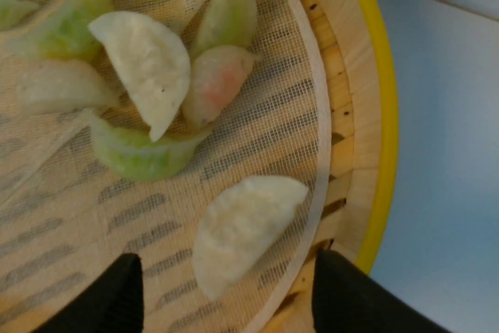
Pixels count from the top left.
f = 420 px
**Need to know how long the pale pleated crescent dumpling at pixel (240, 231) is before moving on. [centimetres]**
6.3 cm.

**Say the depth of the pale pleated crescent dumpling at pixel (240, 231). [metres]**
It's roughly 0.193 m from the lens.

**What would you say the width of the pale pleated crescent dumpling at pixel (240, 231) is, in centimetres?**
The pale pleated crescent dumpling at pixel (240, 231): about 3.4 cm.

